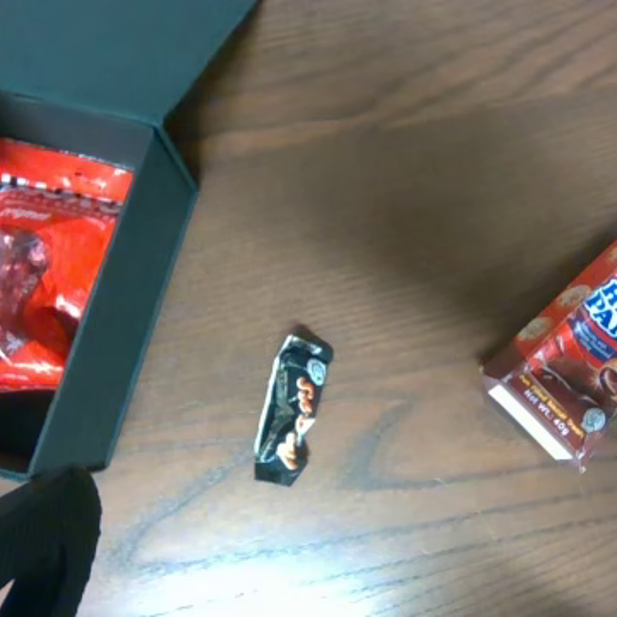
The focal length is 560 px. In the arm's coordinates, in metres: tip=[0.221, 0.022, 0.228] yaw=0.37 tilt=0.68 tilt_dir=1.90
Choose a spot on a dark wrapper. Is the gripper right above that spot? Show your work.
Dark wrapper: pixel (297, 383)
Where the gripper would land: (353, 468)
Error right in the picture: about -0.032 m
Error up in the picture: about 0.047 m
Picture right, in the arm's axes = (cos(yaw), sin(yaw)) = (cos(0.37), sin(0.37)) = (0.932, 0.362)
Picture up, in the arm's axes = (-sin(yaw), cos(yaw)) = (-0.362, 0.932)
Move = error right * picture right + error up * picture up = -0.032 * (0.932, 0.362) + 0.047 * (-0.362, 0.932) = (-0.047, 0.032) m
Goal = tip + move = (0.221, 0.022) + (-0.047, 0.032) = (0.174, 0.054) m
Length of the move = sqrt((-0.047)^2 + 0.032^2) = 0.057 m
Lined up (within 0.02 m)? 0.057 >= 0.02, so no
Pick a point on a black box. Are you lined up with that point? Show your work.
Black box: pixel (76, 71)
Where the gripper would land: (353, 468)
Error right in the picture: about -0.149 m
Error up in the picture: about 0.202 m
Picture right, in the arm's axes = (cos(yaw), sin(yaw)) = (cos(0.37), sin(0.37)) = (0.932, 0.362)
Picture up, in the arm's axes = (-sin(yaw), cos(yaw)) = (-0.362, 0.932)
Move = error right * picture right + error up * picture up = -0.149 * (0.932, 0.362) + 0.202 * (-0.362, 0.932) = (-0.212, 0.134) m
Goal = tip + move = (0.221, 0.022) + (-0.212, 0.134) = (0.009, 0.156) m
Length of the move = sqrt((-0.212)^2 + 0.134^2) = 0.251 m
Lined up (within 0.02 m)? 0.251 >= 0.02, so no
